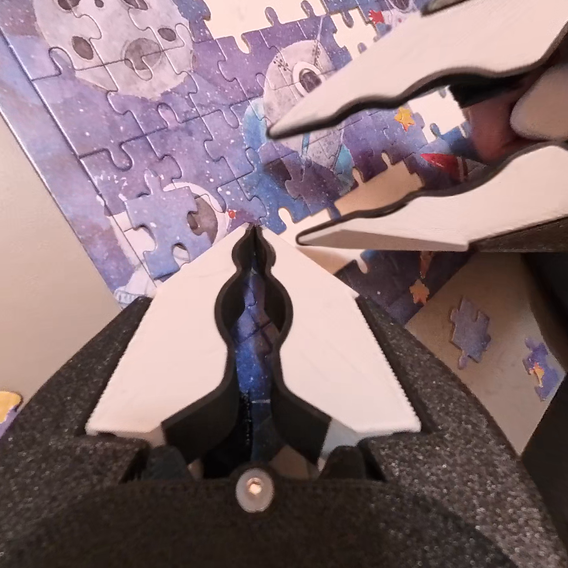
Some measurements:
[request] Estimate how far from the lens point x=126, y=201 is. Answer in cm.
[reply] 12.8
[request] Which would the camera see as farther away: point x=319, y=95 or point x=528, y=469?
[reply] point x=528, y=469
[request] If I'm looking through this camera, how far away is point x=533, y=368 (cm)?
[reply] 25.2
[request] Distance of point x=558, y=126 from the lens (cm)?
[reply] 13.6
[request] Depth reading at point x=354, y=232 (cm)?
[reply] 13.7
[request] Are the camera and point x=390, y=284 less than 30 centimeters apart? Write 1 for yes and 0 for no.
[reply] 1
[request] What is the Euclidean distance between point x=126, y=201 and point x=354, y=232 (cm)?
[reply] 8.9
